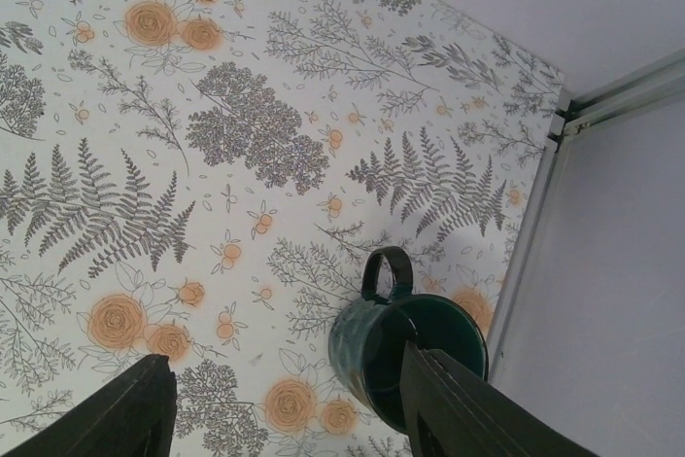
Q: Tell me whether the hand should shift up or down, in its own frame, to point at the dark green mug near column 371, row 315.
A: down
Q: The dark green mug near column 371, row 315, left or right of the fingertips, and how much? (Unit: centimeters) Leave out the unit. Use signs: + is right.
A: 4.8
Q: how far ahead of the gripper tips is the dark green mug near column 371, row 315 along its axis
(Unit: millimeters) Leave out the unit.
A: 151
